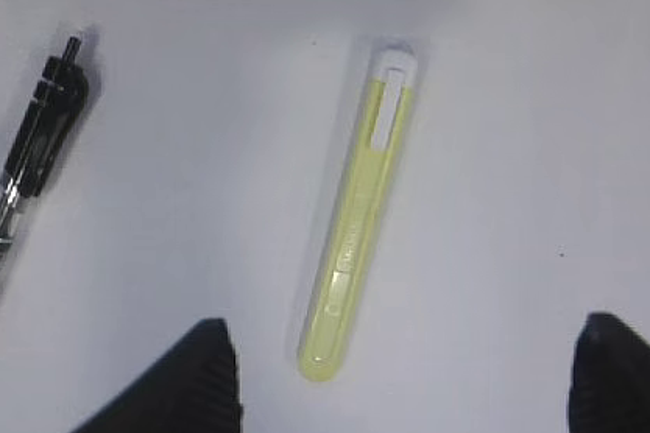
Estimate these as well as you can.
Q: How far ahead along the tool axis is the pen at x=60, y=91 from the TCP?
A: around 156mm
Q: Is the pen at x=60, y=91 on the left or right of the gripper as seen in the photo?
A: left
